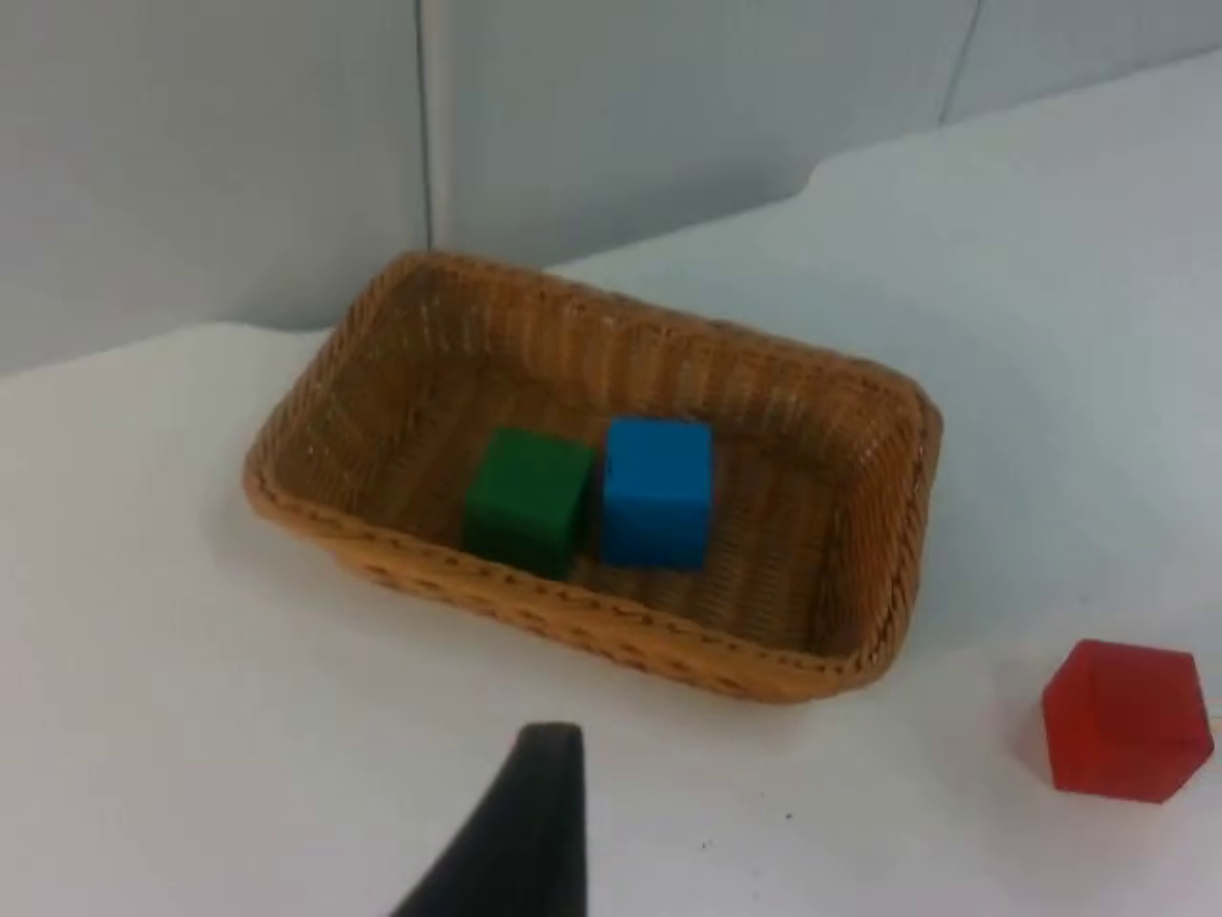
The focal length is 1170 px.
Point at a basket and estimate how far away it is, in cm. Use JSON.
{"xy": [867, 554], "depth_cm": 54.0}
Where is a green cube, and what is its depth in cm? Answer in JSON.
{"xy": [529, 497], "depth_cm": 51.8}
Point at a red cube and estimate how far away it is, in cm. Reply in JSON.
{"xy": [1125, 719], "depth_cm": 48.7}
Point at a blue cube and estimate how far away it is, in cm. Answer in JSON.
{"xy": [655, 490], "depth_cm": 52.6}
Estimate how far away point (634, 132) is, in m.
0.71
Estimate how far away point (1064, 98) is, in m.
0.91
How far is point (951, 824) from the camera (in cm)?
50.4
